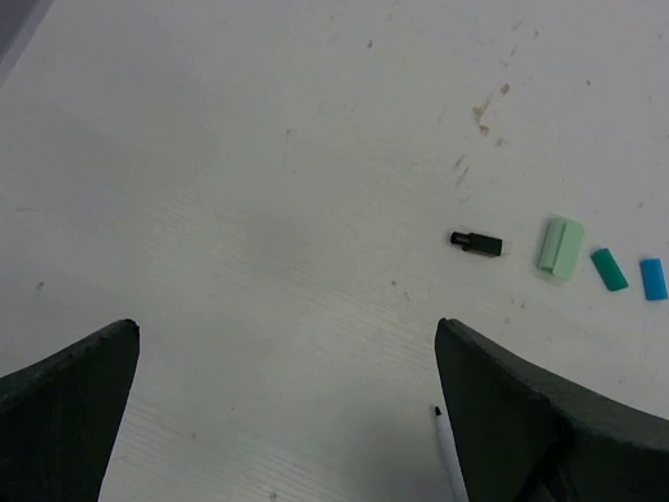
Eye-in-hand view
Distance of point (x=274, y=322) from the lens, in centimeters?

about 32.4 centimeters

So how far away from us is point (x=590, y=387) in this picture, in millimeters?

about 358 millimeters

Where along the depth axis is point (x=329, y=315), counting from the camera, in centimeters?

about 33.1 centimeters

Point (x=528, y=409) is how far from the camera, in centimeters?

about 9.0 centimeters

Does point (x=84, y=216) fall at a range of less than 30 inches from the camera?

yes

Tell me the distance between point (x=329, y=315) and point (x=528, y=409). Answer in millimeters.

about 244 millimeters

